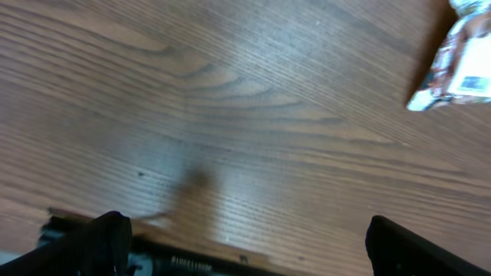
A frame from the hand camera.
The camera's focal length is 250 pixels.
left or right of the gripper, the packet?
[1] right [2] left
1
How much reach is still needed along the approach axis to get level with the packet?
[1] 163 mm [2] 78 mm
1
